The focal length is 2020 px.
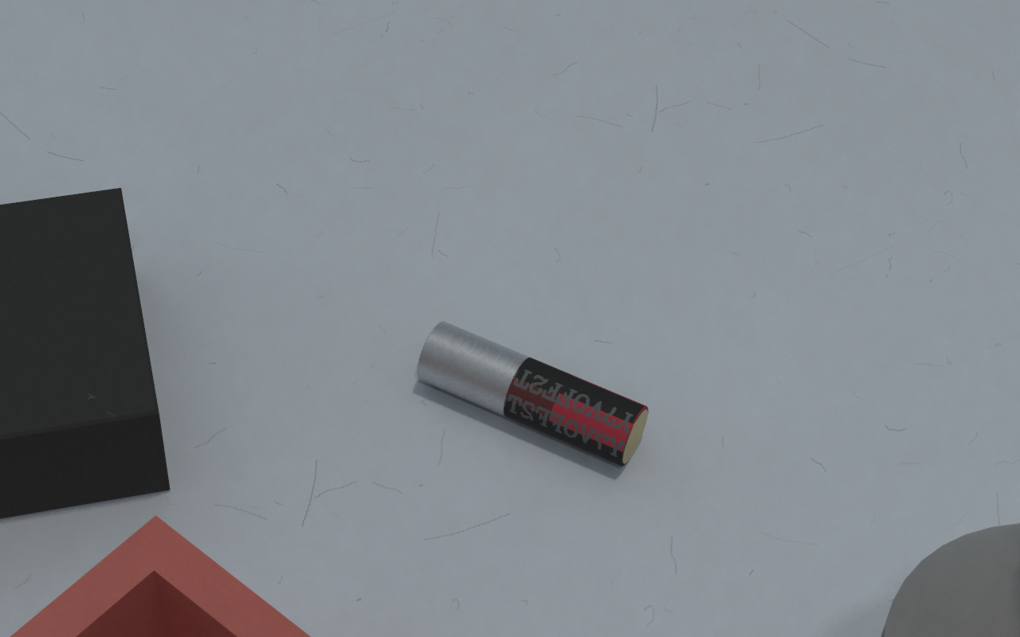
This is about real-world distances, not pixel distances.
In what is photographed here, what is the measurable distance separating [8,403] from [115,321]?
0.125 feet

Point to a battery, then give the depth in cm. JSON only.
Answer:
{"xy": [532, 392], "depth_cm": 56.4}

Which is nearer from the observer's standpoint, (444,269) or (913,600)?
(913,600)

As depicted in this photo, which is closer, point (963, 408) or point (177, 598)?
point (177, 598)

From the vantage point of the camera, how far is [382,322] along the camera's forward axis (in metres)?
0.601

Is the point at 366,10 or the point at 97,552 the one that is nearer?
the point at 97,552

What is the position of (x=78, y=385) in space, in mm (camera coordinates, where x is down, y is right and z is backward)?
(18, -114, -535)

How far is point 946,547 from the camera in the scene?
1.334ft

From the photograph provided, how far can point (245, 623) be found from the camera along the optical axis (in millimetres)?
443

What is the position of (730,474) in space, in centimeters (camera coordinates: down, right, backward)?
(4.4, 6.2, -56.9)

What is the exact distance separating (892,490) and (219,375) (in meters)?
0.195

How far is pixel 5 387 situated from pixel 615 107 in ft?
0.760

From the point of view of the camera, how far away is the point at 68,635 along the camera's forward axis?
17.31 inches

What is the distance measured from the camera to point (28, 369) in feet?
1.765

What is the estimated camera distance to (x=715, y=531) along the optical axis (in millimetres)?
556

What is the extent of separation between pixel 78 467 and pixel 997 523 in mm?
253

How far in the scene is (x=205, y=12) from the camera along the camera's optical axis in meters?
0.689

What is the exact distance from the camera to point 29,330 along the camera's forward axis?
1.794 ft
